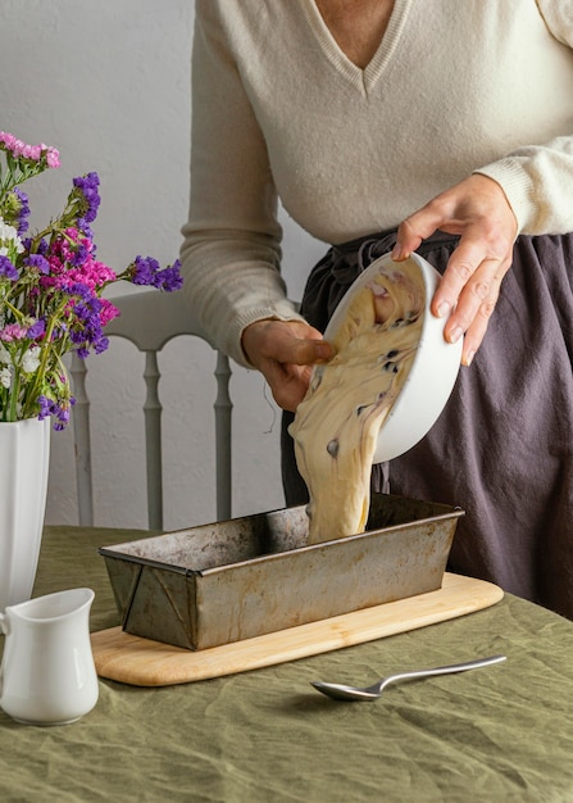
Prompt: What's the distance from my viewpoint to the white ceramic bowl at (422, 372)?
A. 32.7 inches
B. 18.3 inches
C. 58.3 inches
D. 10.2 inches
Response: C

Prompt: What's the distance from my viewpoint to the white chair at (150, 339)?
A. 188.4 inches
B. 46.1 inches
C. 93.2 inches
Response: C

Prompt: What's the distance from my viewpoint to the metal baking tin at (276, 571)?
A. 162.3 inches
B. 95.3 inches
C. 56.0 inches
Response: C

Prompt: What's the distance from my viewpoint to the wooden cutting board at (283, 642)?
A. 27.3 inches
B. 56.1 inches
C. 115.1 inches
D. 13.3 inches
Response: B

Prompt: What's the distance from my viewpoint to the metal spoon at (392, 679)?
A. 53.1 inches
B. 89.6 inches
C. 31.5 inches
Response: A

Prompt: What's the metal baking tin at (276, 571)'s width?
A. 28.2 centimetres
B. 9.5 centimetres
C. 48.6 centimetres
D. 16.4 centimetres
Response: B

